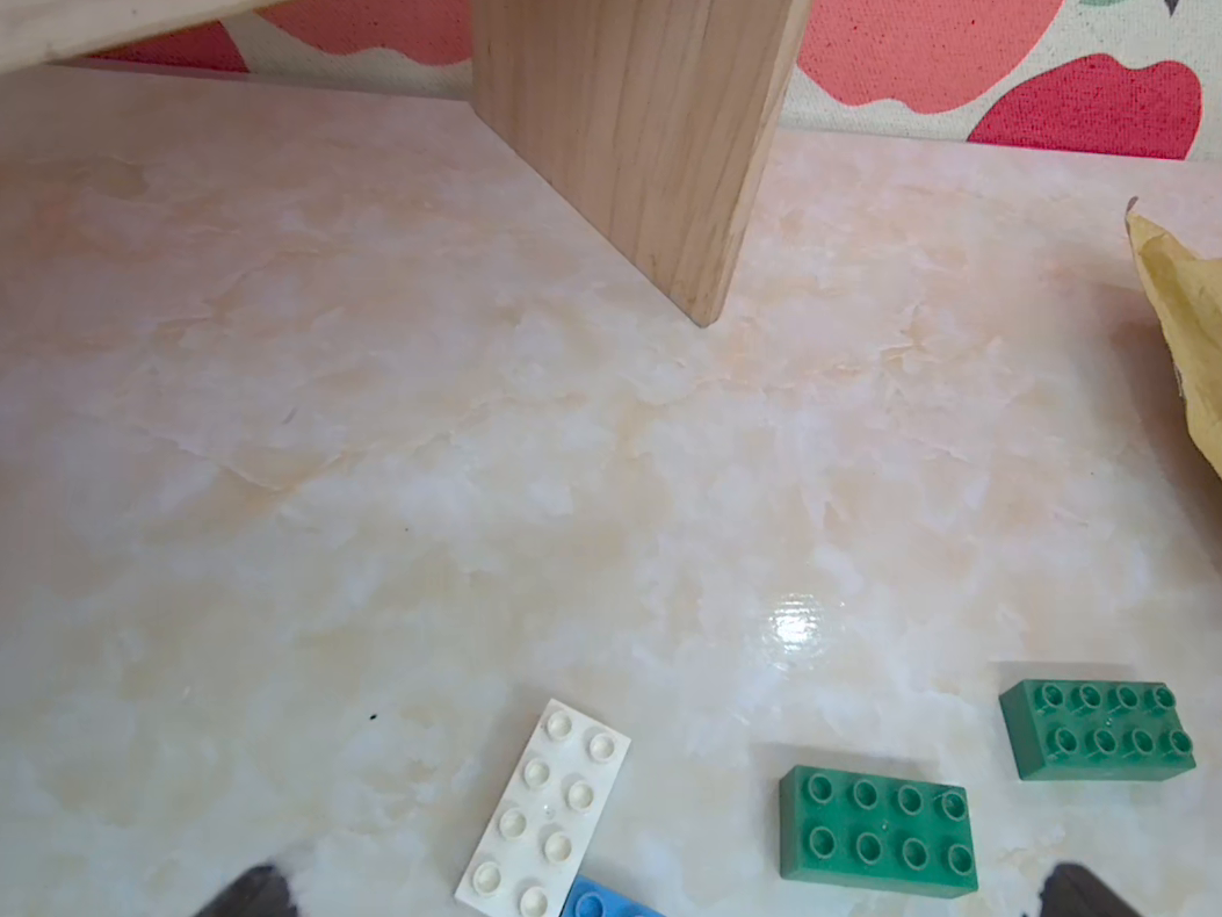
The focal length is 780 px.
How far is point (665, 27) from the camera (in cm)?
32.5
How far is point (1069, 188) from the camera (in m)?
0.53
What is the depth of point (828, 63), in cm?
52.7
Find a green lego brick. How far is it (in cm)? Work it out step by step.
Location: (874, 834)
Edges: (781, 820), (971, 843)
Size in the image = sqrt((971 - 781)^2 + (843 - 820)^2) = 191 px
Physical size ≈ 6.5 cm
Depth = focal length * physical size / size in the image = 780 * 6.5 / 191 = 26.5 cm
